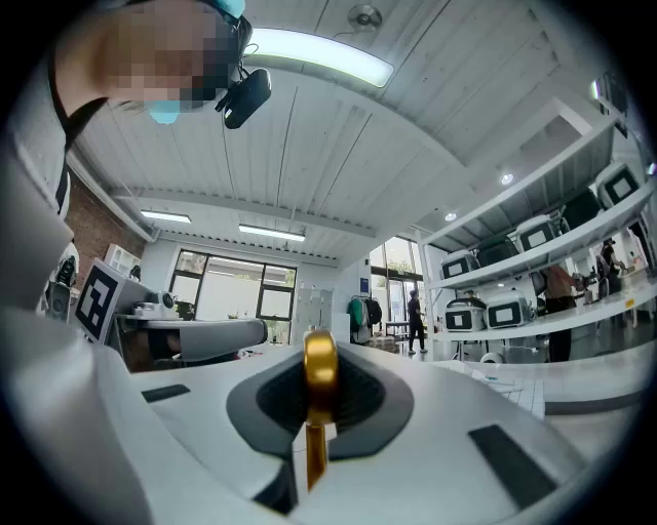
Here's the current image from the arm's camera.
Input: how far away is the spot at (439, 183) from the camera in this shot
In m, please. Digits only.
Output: 1.63
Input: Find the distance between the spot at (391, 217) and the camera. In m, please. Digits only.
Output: 2.51
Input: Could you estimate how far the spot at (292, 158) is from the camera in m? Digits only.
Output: 1.56
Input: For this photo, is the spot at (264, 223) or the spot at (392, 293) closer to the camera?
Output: spot at (264, 223)
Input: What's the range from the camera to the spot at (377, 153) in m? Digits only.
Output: 1.46
